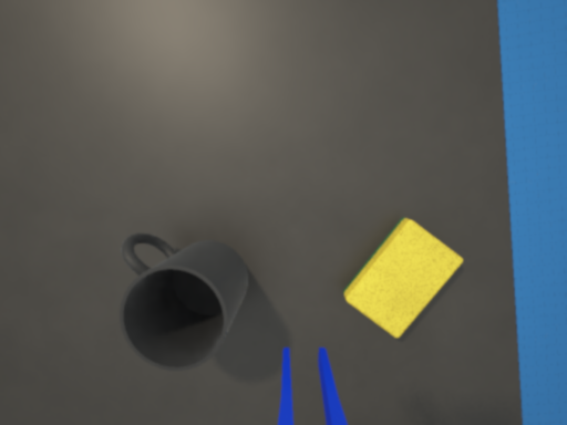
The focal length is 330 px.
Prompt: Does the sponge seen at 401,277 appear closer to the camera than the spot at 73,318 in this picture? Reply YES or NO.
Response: YES

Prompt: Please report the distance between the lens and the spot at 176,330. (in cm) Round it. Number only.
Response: 31

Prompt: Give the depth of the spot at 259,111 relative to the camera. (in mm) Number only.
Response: 333

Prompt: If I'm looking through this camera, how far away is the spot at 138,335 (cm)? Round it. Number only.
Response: 27

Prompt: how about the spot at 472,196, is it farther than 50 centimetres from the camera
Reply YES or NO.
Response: NO

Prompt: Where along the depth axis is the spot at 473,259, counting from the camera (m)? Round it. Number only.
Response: 0.34

